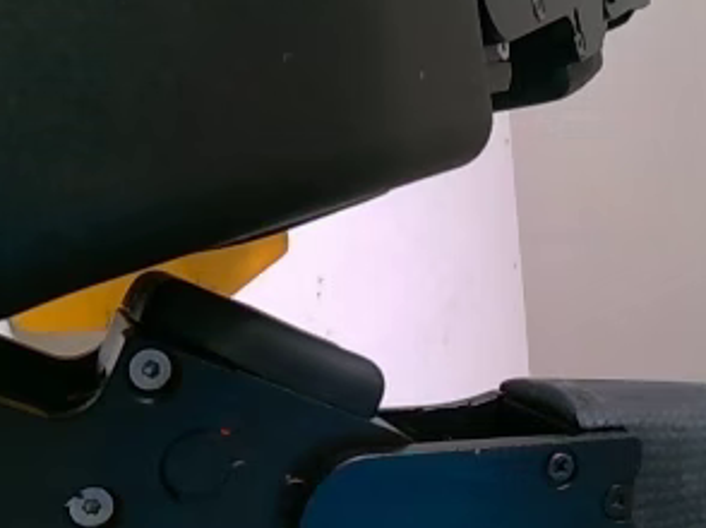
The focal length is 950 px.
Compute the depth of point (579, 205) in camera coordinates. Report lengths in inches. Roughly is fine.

24

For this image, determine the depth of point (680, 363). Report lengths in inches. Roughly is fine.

24

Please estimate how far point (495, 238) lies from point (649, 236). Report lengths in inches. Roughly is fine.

4

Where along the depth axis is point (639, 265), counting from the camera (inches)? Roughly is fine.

24

